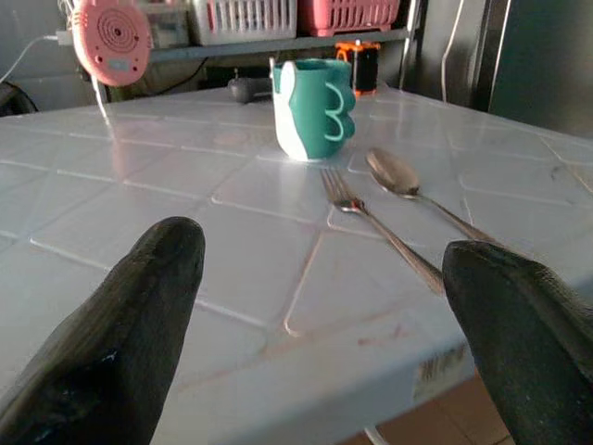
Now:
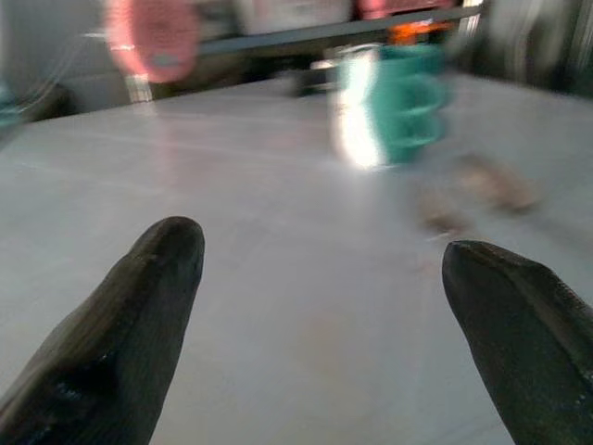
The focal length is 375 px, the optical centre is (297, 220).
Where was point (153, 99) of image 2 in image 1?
[109, 101]
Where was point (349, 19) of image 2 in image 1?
[296, 36]
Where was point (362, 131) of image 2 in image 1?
[290, 130]
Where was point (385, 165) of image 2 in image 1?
[312, 159]
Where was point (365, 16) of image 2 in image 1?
[311, 33]
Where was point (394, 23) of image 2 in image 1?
[335, 41]
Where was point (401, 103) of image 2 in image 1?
[317, 107]
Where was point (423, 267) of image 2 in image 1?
[324, 232]
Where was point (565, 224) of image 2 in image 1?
[438, 202]
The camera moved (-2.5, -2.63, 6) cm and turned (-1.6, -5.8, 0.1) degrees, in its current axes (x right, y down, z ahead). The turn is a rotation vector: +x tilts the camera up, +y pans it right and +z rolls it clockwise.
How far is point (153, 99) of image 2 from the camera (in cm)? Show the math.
Same point in image 1: (109, 101)
Lens distortion: small
With the camera's turn undone = (109, 101) rotated by (1.6, 5.8, -0.1) degrees = (153, 95)
Parallax in y = 95 - 99 = -4 px, too small to triangulate
Estimated depth ≈ 71.5 cm
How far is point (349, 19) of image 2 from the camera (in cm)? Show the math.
Same point in image 1: (296, 36)
Lens distortion: small
With the camera's turn undone = (296, 36) rotated by (1.6, 5.8, -0.1) degrees = (334, 22)
Parallax in x = 334 - 349 = -15 px
Pixels from centre = 334 - 297 = 37 px
Depth = (focal length * move right - pixels from centre * move ahead) / parallax = (375 * (-2.5) - 37 * 6) / (-15) = (-937.5 - 222) / (-15) = -1159.5 / (-15) = 77.3 cm
